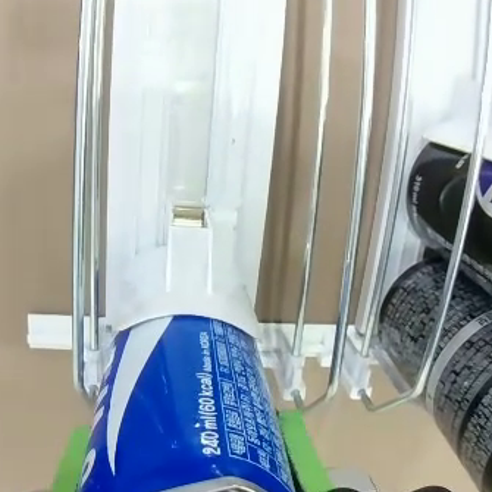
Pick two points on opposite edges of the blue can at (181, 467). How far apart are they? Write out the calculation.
Physical size ≈ 4.5 cm
Edge pixels: (82, 467), (290, 467)
Size in pixels = 290 - 82 = 208 px
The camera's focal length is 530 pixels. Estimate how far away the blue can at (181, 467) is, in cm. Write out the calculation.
Depth = focal length * physical size / size in pixels = 530 * 4.5 / 208 = 11.5 cm
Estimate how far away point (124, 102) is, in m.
0.20
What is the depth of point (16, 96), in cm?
19.7
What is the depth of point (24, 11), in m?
0.18
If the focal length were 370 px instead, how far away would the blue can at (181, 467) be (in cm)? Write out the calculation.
Depth = focal length * physical size / size in pixels = 370 * 4.5 / 208 = 8.0 cm
